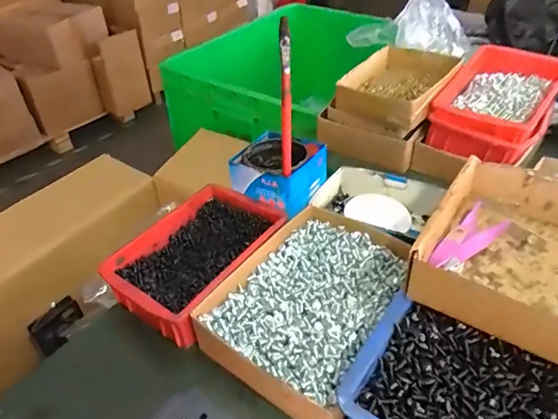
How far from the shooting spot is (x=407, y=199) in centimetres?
59.7

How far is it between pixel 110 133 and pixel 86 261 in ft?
5.53

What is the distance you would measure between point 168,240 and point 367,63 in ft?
1.49

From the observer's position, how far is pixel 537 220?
465 mm

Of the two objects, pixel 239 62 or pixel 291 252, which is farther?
pixel 239 62

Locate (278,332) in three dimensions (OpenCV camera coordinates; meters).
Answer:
(-0.001, 0.119, 0.419)

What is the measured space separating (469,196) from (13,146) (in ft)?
8.29

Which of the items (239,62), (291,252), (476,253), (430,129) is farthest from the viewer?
(239,62)

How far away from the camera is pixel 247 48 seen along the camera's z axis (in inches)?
55.98

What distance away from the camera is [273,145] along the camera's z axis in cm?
59.8

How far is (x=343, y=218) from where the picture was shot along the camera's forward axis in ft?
1.75

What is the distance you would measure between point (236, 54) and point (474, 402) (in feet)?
4.22

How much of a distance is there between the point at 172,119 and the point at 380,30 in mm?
768

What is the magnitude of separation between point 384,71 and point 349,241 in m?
0.39

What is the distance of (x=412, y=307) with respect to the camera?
1.289 ft

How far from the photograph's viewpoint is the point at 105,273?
1.503 ft

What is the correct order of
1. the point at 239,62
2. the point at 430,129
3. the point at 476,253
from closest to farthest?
1. the point at 476,253
2. the point at 430,129
3. the point at 239,62

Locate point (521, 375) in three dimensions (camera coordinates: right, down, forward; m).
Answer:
(0.192, 0.132, 0.358)

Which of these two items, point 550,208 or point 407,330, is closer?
point 407,330

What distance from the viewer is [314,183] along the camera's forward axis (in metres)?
0.56

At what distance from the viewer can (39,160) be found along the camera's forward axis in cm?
240.0

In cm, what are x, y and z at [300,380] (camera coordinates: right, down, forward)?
(1.8, 14.5, 37.1)

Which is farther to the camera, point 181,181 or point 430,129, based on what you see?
point 181,181
